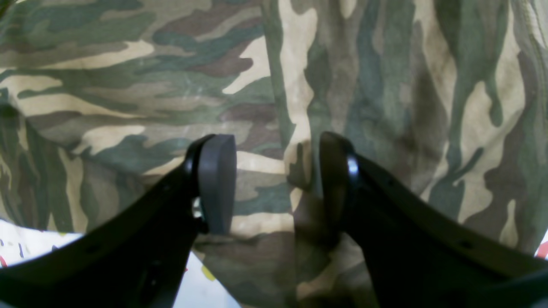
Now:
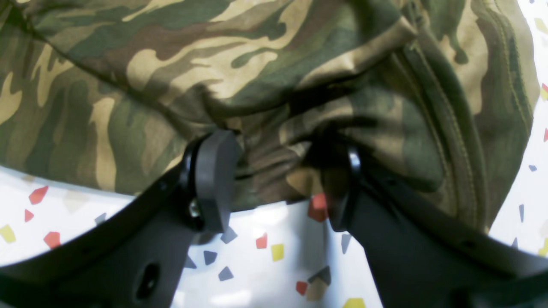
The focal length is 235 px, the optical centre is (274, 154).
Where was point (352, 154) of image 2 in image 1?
moved
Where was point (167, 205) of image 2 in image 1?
on the gripper
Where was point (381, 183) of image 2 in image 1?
on the gripper
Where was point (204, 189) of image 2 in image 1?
moved
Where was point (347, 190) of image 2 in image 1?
on the gripper
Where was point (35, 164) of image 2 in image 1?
out of view
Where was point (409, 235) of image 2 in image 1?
on the gripper
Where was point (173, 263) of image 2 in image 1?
on the gripper
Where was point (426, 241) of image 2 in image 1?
on the gripper
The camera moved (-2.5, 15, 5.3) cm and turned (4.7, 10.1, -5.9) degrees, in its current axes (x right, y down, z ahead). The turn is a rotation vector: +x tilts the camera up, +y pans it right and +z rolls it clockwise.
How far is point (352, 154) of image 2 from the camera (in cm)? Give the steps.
Same point in image 1: it moved, so can't triangulate
Depth ≈ 8.1 cm
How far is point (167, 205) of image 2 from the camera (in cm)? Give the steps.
Same point in image 1: it moves with the camera, so can't triangulate
Depth ≈ 7.2 cm
